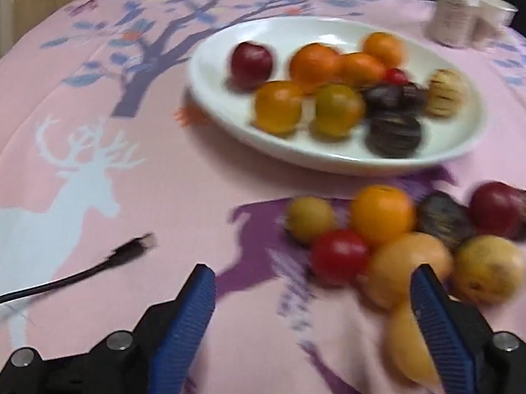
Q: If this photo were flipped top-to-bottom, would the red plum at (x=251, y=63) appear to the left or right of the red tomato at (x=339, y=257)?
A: left
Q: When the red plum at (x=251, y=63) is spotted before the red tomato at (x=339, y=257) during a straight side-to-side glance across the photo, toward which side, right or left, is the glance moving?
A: right
